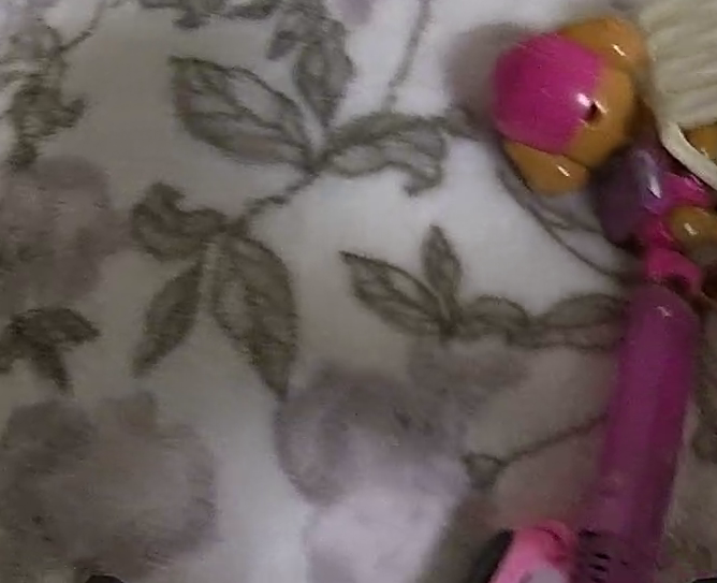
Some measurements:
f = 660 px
Using depth, how far is the surface at (221, 501) from the surface at (20, 293)? Roughly is fine. I get 81 millimetres.
Is it the surface at (20, 293) or the surface at (403, 23) that's farther from the camera? The surface at (403, 23) lies farther out.
Measure how far the surface at (659, 431) and the surface at (324, 314) are from each other. Roughly is fine. Roughly 82 millimetres in a straight line.
The surface at (49, 317) is how far from the camera? Roughly is fine. I'd estimate 162 millimetres.
